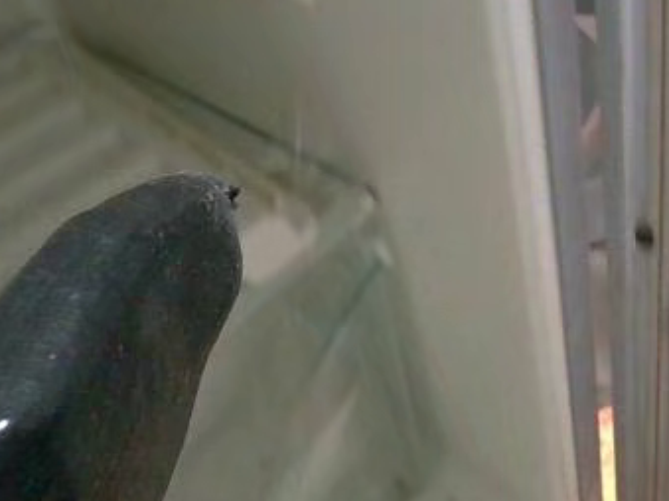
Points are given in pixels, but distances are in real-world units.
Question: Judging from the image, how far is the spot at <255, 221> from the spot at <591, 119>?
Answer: I get 13.7 cm.

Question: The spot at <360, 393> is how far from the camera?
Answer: That's 41.3 cm.

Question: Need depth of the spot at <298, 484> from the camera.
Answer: I'd estimate 40.5 cm.

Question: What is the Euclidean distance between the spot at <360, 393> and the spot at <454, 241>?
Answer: Best guess: 11.4 cm.

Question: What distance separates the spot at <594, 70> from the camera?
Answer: Close to 23.2 cm.

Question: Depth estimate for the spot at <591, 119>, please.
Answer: It's about 24.5 cm away.

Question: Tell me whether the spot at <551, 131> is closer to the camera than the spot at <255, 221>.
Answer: Yes

